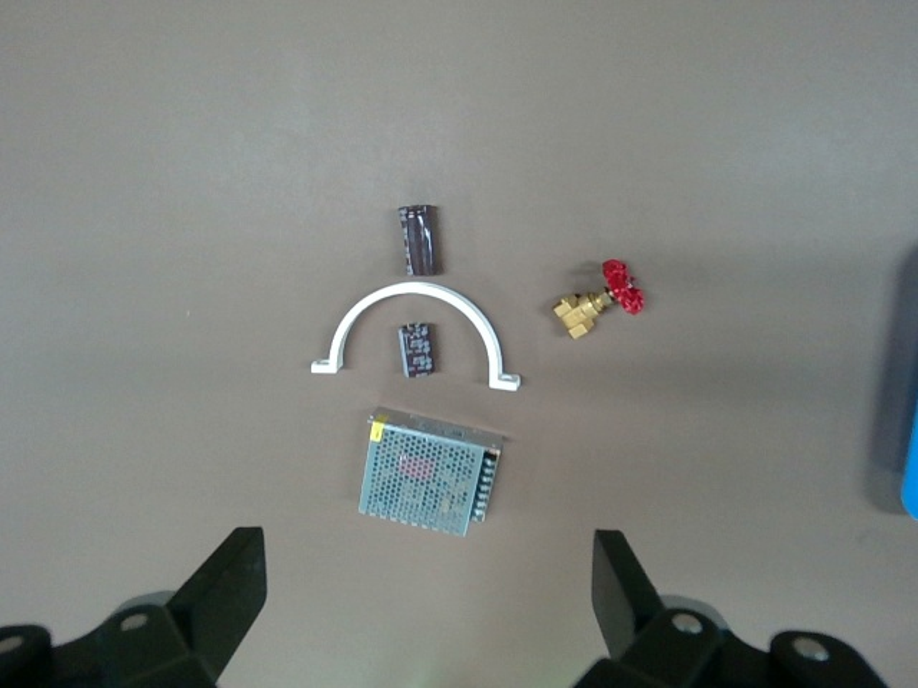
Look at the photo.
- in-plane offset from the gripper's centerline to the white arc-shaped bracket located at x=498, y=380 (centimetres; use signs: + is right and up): 4.2, 0.3
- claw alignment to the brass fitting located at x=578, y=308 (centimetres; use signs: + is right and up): 11.2, 7.0
